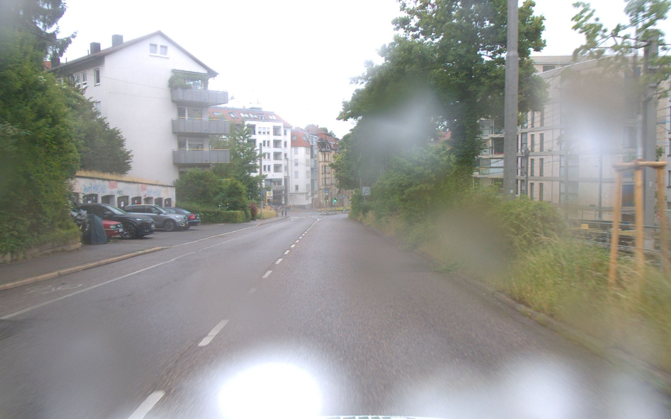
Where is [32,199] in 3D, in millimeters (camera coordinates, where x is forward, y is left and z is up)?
(15887, 8433, 255)

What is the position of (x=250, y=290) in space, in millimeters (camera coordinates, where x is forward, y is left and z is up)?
(10308, 1550, -1391)

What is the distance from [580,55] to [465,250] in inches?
242

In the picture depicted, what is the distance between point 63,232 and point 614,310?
16.2m

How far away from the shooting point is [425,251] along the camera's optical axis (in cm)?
1750

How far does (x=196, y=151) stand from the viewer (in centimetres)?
5777

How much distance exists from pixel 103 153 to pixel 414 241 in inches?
1290

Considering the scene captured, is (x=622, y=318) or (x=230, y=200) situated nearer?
(x=622, y=318)

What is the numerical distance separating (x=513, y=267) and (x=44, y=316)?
7466 millimetres

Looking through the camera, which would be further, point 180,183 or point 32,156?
point 180,183

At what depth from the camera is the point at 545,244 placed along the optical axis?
9.16m

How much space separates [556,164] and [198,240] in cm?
5010

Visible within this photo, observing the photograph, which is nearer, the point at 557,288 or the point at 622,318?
the point at 622,318

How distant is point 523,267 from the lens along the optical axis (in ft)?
30.6

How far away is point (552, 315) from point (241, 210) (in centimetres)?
4603

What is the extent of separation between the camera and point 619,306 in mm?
6091

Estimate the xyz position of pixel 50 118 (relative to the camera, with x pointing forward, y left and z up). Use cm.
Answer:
(1716, 859, 262)

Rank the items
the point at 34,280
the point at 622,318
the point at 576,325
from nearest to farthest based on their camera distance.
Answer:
1. the point at 622,318
2. the point at 576,325
3. the point at 34,280

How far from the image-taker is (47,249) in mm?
16574

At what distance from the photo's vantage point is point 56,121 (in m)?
17.8

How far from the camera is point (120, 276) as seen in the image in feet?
42.7

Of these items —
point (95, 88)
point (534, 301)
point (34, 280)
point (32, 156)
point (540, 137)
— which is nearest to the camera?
point (534, 301)

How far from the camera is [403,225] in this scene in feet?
92.0
